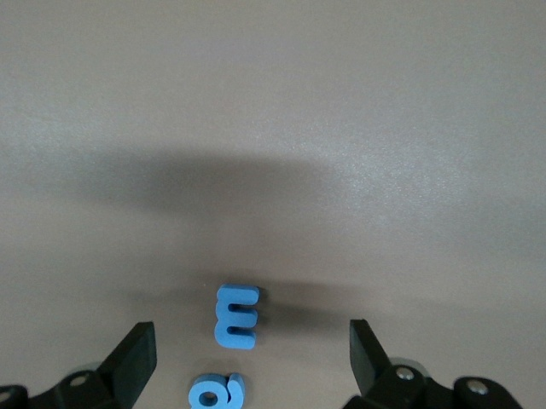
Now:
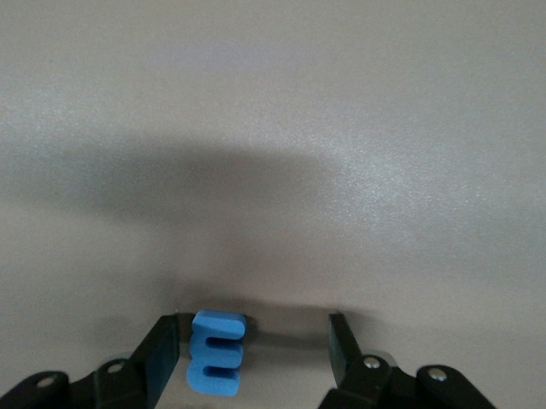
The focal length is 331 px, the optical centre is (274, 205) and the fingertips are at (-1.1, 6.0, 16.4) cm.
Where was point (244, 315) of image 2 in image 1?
[258, 287]
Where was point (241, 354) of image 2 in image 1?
[256, 317]
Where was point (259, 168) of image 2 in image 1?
[264, 170]
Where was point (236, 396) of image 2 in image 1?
[254, 350]
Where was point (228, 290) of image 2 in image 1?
[244, 267]
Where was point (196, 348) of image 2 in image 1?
[221, 311]
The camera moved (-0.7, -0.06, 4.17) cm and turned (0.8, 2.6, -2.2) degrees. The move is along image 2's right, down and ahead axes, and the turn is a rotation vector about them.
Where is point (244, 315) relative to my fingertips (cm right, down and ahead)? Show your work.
Match in image 1: (258, 287)
Lens distortion: small
With the camera's turn undone = (258, 287) rotated by (-0.8, -2.6, 2.2) degrees = (240, 291)
Shift in y = 291 - 315 = -24 px
Pixels from centre = 291 - 205 = 86 px
Depth = (focal length * move down - pixels from centre * move ahead) / shift = (331 * (-0.06) - 86 * 4.17) / (-24) = (-19.86 - 358.62) / (-24) = -378.48 / (-24) = 15.8 cm
Right of the camera = (x - centre x) * depth / focal length = (244 - 274) * 15.8 / 331 = -1.4 cm
Down from the camera = (y - centre y) * depth / focal length = (315 - 205) * 15.8 / 331 = 5.3 cm
From the fingertips = (right, down, depth) - fingertips = (-1.4, 5.3, 15.8) - (-1.1, 6.0, 16.4) = (-0.3, -0.7, -0.6) cm
Between the fingers? yes
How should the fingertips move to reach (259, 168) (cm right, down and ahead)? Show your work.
Match in image 1: (264, 170)
Lens distortion: small
With the camera's turn undone = (264, 170) rotated by (-0.8, -2.6, 2.2) degrees = (250, 174)
Shift in x = 250 - 259 = -9 px, too small to triangulate
Estimated depth ~ 14.8 cm
Right of the camera = (x - centre x) * depth / focal length = (259 - 274) * 14.8 / 331 = -0.7 cm
Down from the camera = (y - centre y) * depth / focal length = (168 - 205) * 14.8 / 331 = -1.7 cm
From the fingertips = (right, down, depth) - fingertips = (-0.7, -1.7, 14.8) - (-1.1, 6.0, 16.4) = (0.4, -7.7, -1.6) cm
Between the fingers? no
